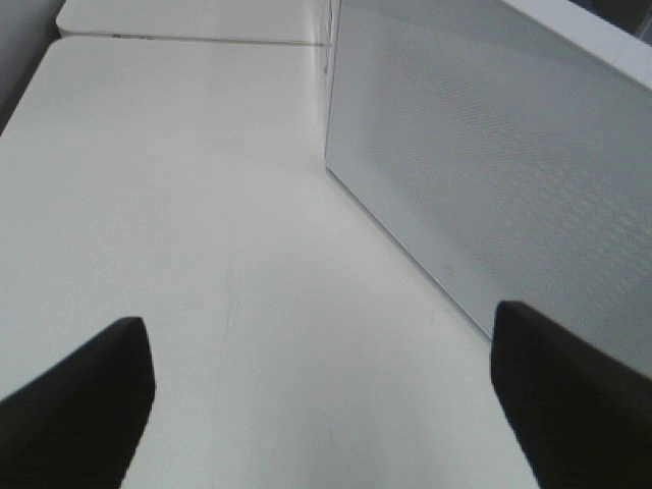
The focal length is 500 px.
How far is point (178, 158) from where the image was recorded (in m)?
0.558

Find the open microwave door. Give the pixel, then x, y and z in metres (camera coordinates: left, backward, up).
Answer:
[489,153], at (-0.111, -0.339, 0.046)

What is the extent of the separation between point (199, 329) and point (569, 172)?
0.305 m

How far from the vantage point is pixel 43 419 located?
8.1cm

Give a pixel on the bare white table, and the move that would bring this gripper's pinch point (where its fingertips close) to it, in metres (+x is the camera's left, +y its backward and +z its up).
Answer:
(184, 225), offset (0.137, -0.376, 0.028)

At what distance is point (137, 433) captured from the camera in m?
0.103

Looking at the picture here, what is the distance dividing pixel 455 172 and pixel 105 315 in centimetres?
31.1

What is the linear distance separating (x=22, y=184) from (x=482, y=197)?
0.452 m

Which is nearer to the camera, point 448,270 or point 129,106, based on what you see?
point 448,270

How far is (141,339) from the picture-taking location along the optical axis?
0.343 feet

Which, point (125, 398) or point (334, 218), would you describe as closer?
point (125, 398)

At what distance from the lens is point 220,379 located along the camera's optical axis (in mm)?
398

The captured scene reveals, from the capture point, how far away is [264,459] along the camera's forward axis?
363mm

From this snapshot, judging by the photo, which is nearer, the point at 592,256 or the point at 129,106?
the point at 592,256

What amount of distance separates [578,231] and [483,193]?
0.238 feet

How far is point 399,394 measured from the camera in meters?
0.397

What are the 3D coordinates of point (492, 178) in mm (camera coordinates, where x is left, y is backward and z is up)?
(-116, -347, 30)

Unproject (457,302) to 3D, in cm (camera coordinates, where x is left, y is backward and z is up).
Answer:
(-11.8, -44.6, -7.1)

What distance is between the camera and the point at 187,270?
1.519ft
